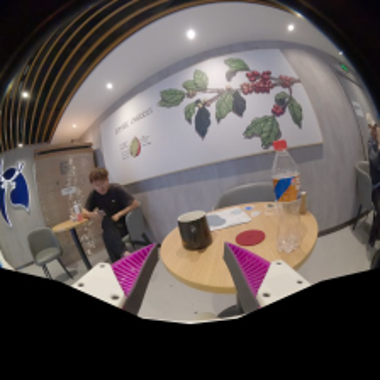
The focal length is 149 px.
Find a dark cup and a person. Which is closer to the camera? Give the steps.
Dark cup: at (194, 229), depth ≈ 39.7 cm
Person: at (112, 211), depth ≈ 158.4 cm
Comparison: 39.7 < 158.4
Closer: dark cup
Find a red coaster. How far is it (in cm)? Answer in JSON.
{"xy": [250, 236], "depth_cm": 40.0}
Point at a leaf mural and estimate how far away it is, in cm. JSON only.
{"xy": [229, 99], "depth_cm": 123.5}
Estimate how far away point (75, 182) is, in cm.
203.4
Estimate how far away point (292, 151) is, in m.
1.138
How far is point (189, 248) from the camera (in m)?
0.417
